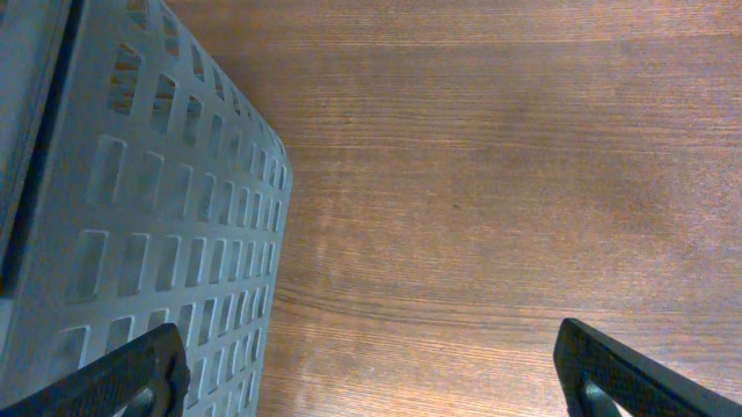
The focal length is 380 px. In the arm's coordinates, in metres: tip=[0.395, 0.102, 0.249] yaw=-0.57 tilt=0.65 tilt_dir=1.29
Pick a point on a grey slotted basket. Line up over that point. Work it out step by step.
Grey slotted basket: at (151, 253)
Spot straight below the gripper: (431, 290)
Gap right in the picture ≈ -0.115 m
Gap up in the picture ≈ 0.025 m
Picture right, in the arm's axes = (cos(yaw), sin(yaw)) = (cos(-0.57), sin(-0.57)) = (0.842, -0.540)
Picture up, in the arm's axes = (-sin(yaw), cos(yaw)) = (0.540, 0.842)
Move = gap right × picture right + gap up × picture up = -0.115 × (0.842, -0.540) + 0.025 × (0.540, 0.842) = (-0.083, 0.083) m
Goal = tip + move = (0.395, 0.102) + (-0.083, 0.083) = (0.312, 0.185) m
Distance to move = √((-0.083)² + 0.083²) = 0.117 m
Already lined up (within 0.02 m)? 0.117 ≥ 0.02, so no
